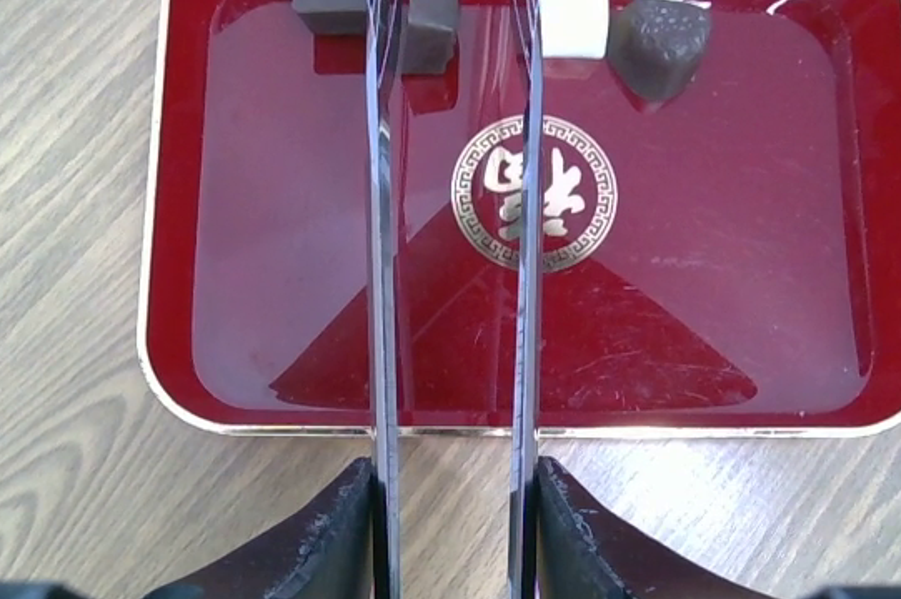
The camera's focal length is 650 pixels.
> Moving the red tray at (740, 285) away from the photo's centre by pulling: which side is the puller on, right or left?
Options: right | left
right
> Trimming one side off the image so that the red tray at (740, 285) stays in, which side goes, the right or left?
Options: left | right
left
